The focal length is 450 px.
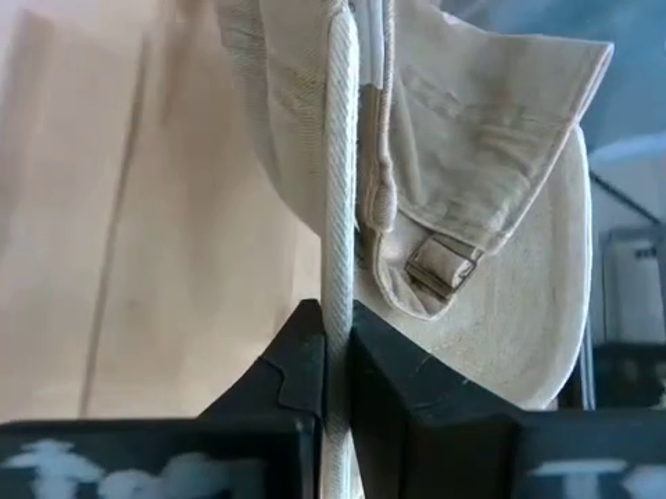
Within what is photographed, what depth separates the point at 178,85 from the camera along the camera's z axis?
19.6cm

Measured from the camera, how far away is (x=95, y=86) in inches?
6.72

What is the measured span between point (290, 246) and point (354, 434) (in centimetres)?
14.4

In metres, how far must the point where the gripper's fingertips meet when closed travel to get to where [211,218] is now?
0.110

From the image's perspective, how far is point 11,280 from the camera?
144 millimetres

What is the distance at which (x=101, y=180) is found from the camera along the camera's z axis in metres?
0.168

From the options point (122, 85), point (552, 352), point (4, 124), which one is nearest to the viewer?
point (4, 124)

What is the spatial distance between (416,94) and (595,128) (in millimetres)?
143

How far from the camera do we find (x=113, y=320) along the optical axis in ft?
0.540

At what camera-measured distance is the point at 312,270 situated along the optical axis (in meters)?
0.234

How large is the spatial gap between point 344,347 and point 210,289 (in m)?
0.119

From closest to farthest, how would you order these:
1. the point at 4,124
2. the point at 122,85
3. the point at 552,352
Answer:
the point at 4,124, the point at 122,85, the point at 552,352

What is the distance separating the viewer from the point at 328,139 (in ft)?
0.300

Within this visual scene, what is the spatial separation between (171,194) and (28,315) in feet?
0.235

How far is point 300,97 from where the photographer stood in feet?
0.356

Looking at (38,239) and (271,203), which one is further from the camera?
(271,203)

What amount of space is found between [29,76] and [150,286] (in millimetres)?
89

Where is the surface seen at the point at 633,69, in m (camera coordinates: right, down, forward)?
(0.149, -0.089, 0.235)

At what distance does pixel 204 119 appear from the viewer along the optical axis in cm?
20.2

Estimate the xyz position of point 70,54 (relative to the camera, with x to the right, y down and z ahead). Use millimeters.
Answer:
(-102, -76, 166)

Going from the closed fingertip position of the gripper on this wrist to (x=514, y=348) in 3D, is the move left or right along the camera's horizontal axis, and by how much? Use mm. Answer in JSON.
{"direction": "right", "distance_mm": 80}

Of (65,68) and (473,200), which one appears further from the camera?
(473,200)

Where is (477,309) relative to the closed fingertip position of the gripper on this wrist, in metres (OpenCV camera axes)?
(0.066, 0.010, 0.108)

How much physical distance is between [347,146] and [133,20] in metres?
0.150

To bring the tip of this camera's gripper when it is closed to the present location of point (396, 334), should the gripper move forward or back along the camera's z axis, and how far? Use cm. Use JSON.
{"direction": "back", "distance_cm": 2.4}

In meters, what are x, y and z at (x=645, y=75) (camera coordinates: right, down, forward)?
(0.155, -0.087, 0.235)

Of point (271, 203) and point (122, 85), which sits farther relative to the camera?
point (271, 203)
